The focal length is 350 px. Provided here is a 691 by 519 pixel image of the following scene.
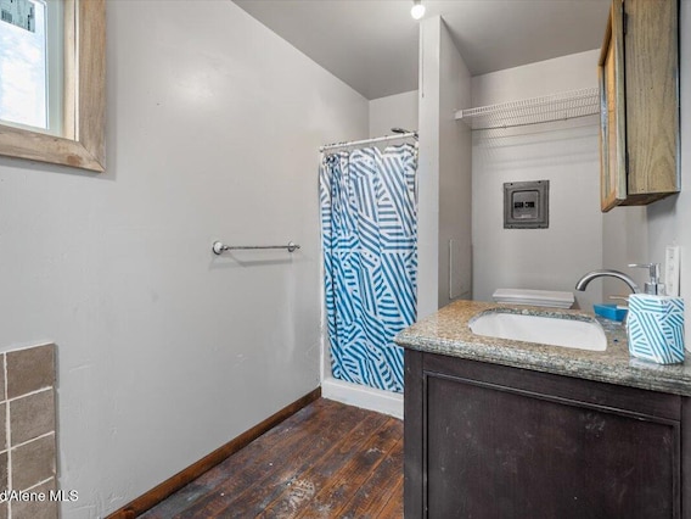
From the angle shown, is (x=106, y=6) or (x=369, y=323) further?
(x=369, y=323)

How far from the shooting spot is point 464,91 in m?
2.43

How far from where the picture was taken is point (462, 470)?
1007 millimetres

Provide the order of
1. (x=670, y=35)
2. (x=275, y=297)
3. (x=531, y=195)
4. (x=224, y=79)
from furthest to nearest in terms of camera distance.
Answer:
(x=531, y=195) → (x=275, y=297) → (x=224, y=79) → (x=670, y=35)

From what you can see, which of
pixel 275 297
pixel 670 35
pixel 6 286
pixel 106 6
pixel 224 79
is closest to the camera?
pixel 670 35

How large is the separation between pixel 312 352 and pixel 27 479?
1521mm

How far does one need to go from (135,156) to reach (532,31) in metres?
2.23

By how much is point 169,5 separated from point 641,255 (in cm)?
217

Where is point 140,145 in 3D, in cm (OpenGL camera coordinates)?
(-81, 45, -139)

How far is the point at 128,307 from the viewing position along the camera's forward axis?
4.47ft

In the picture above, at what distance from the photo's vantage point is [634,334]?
0.89m

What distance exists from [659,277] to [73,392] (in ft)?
6.40

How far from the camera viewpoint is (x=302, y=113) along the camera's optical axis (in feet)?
7.47

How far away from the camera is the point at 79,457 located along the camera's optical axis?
3.99 feet

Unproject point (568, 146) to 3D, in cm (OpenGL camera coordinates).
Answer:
(149, 75, -239)

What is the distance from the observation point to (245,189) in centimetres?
186

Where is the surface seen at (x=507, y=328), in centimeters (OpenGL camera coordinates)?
(65, -28, -144)

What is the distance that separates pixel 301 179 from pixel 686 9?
180cm

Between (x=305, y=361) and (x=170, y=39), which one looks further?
(x=305, y=361)

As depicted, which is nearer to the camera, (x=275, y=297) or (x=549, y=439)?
(x=549, y=439)

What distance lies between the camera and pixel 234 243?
5.92ft

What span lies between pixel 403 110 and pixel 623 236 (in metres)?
1.78

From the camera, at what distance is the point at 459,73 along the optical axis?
2.31 m
